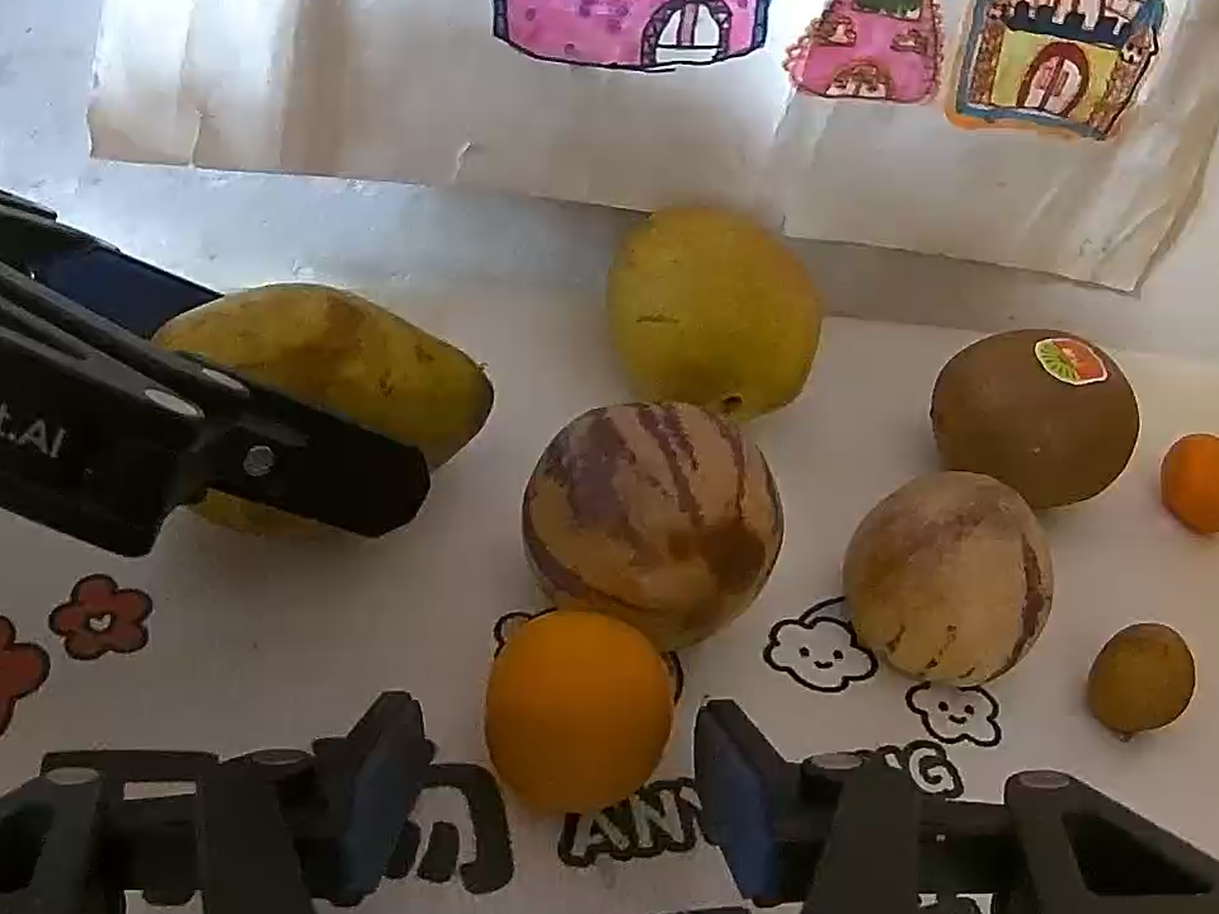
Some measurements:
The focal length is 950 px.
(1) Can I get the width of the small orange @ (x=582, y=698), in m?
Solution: about 0.031 metres
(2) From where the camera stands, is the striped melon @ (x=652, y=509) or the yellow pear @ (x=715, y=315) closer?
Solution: the striped melon
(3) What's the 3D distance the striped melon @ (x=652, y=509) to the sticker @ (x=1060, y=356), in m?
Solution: about 0.138 metres
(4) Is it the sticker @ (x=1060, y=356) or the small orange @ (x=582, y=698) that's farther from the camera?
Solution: the sticker
